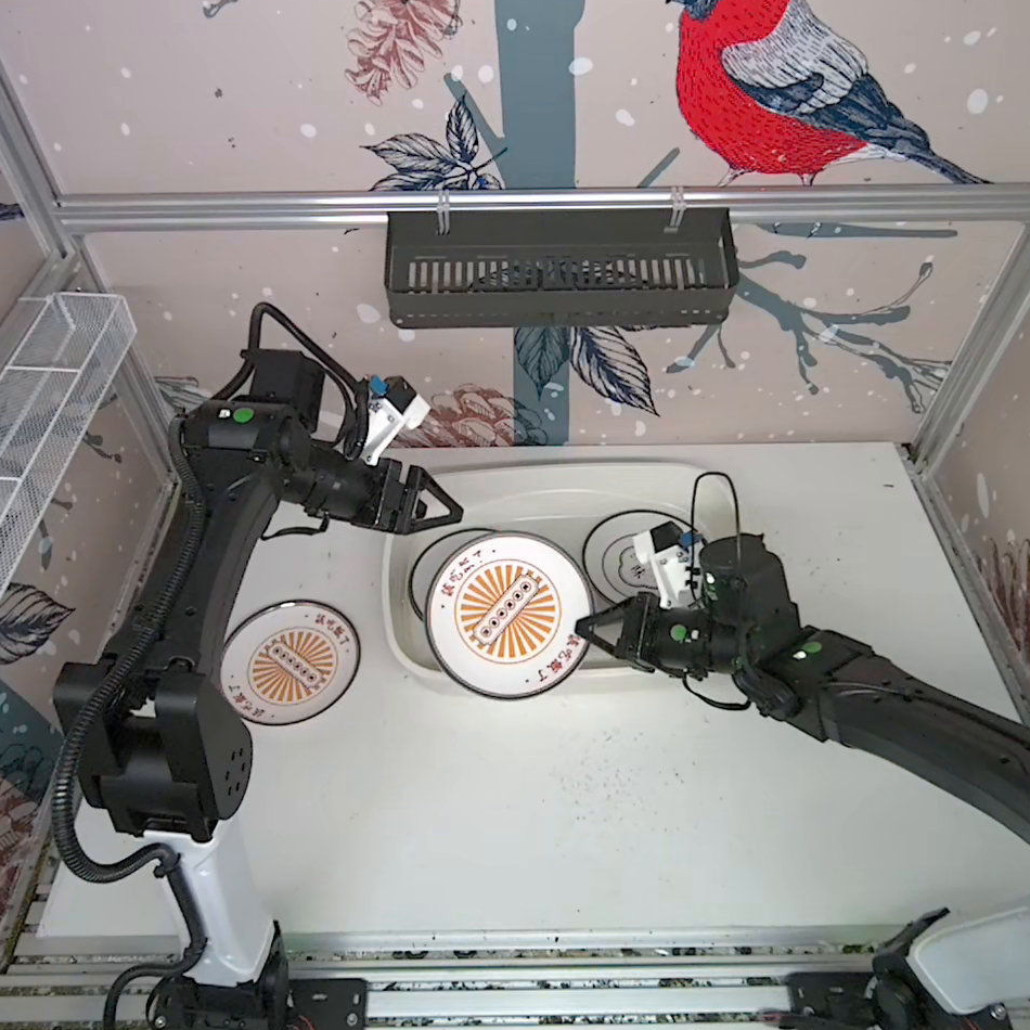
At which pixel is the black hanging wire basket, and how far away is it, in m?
(487, 268), 1.080 m
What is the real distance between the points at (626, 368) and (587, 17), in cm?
46.6
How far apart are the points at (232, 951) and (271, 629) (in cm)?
46.7
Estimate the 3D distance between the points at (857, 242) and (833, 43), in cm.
25.4
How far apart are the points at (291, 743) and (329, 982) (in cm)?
26.3
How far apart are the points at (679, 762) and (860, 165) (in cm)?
73.6
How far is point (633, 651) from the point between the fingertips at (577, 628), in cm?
11.2
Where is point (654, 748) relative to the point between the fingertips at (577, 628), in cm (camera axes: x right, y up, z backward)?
10.0, -15.6, -10.4
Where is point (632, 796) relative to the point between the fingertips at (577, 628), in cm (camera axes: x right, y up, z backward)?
6.9, -20.1, -7.4
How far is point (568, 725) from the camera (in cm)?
94.9
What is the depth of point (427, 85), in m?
0.871
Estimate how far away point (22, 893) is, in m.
0.876
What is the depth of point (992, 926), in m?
0.570
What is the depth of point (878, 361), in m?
1.150
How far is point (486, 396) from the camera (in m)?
1.202
